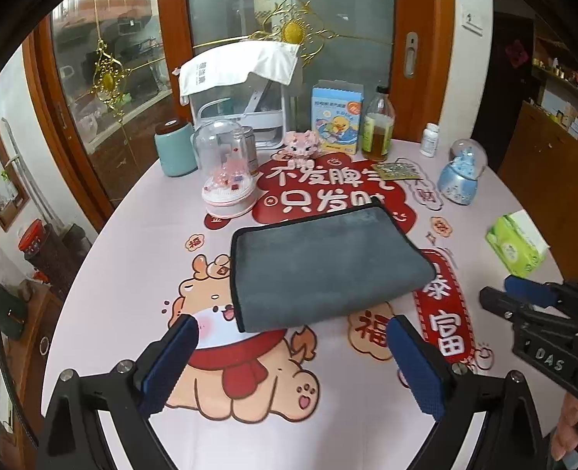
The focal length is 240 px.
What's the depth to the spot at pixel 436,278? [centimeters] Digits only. 33.0
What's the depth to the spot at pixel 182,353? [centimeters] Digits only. 8.8
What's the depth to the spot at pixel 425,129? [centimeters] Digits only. 57.7
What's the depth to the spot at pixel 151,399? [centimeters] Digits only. 5.7
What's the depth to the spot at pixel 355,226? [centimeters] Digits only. 39.8
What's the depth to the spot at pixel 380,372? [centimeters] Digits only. 24.0
